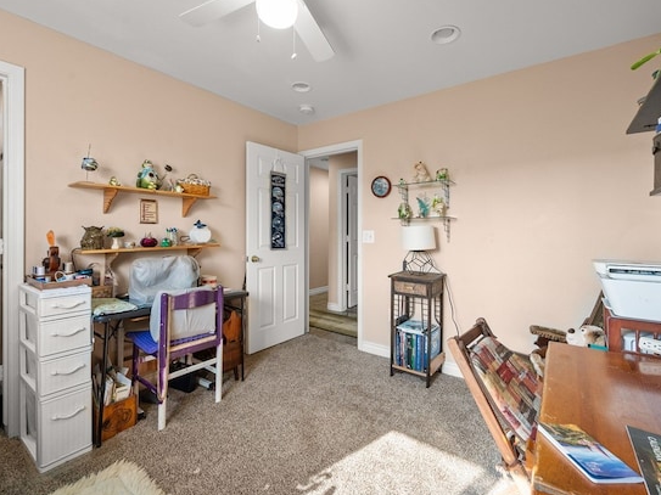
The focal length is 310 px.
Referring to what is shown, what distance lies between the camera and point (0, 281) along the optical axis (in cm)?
193

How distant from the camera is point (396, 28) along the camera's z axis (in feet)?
6.38

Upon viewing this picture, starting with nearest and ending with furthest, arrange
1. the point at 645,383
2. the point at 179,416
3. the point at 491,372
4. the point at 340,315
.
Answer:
the point at 645,383
the point at 491,372
the point at 179,416
the point at 340,315

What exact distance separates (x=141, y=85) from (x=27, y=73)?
670 mm

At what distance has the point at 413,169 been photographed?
9.56ft

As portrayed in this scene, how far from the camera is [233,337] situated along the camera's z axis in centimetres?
265

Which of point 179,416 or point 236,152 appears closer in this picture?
point 179,416

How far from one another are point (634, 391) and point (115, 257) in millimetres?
2863

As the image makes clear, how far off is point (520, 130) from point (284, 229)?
7.83 ft

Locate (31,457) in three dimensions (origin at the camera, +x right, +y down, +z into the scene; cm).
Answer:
(-161, 113, 175)

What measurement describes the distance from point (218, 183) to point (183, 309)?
1392 millimetres

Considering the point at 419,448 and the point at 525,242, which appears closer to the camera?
the point at 419,448

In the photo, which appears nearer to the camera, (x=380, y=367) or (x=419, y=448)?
(x=419, y=448)

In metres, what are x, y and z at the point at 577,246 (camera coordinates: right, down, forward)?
(1.78, -0.01, 2.20)

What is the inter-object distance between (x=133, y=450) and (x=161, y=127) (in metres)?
2.28

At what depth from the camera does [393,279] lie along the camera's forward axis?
106 inches

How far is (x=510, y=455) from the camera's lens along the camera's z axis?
1.13 m

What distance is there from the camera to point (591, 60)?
2.12 metres

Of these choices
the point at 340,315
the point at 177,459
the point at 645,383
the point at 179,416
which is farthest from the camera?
the point at 340,315

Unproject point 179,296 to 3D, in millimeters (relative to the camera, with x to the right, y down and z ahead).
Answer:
(-948, 305, 2001)

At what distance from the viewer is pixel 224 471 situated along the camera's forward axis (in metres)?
1.65

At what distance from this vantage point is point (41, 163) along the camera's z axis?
201 cm

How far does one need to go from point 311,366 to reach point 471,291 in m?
1.58
